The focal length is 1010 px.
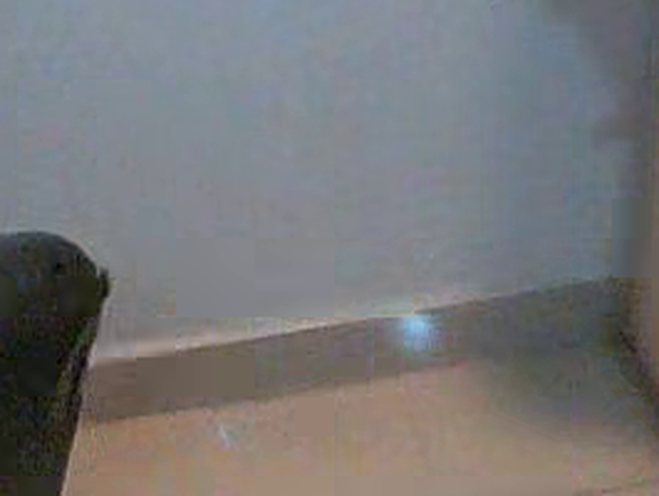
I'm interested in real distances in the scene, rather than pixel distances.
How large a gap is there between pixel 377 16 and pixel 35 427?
74.0 centimetres

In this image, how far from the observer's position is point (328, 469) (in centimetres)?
99.4

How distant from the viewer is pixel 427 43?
0.814m

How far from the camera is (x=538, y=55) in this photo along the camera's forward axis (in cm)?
83.0

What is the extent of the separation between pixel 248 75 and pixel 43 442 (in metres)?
0.746

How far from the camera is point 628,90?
85.8 centimetres

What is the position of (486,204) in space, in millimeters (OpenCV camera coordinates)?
(144, -39, 918)

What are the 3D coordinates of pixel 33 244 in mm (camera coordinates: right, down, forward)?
(-28, 0, 96)

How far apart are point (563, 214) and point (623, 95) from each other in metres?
0.130

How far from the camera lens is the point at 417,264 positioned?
0.956 meters

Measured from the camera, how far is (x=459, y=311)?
1011mm

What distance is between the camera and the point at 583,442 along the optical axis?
0.981m

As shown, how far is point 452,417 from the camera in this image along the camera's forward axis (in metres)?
1.027

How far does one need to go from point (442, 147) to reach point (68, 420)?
2.608 ft

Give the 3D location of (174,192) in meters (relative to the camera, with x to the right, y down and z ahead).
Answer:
(-0.135, -0.048, 0.876)

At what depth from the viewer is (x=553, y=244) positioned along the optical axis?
0.957m

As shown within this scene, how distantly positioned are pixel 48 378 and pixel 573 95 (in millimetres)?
816
